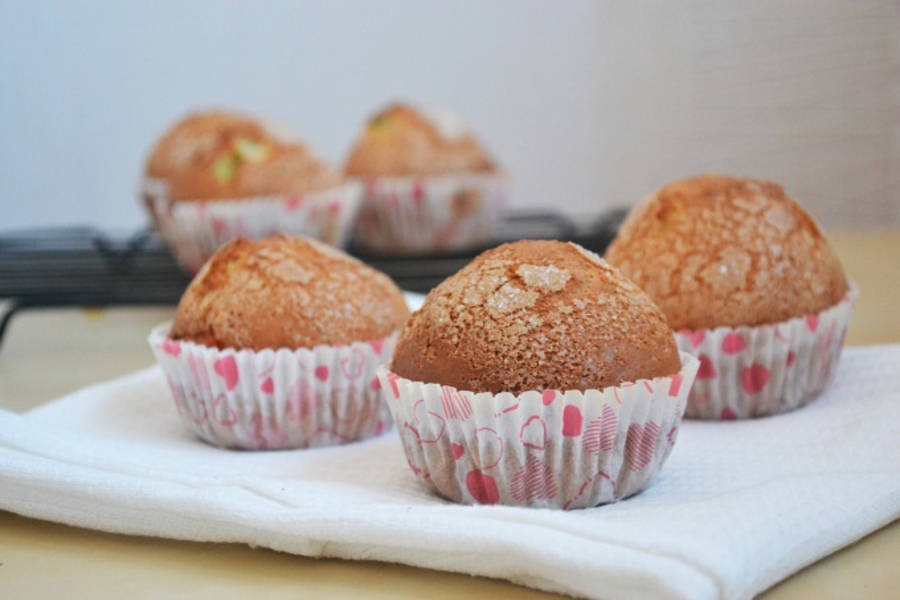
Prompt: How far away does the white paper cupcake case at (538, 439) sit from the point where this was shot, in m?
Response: 0.428 metres

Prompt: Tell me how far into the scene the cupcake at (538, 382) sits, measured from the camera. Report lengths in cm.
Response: 42.9 centimetres

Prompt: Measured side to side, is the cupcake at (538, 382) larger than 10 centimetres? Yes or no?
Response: no

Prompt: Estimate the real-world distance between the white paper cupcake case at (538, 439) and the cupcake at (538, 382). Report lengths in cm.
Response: 1.3 centimetres

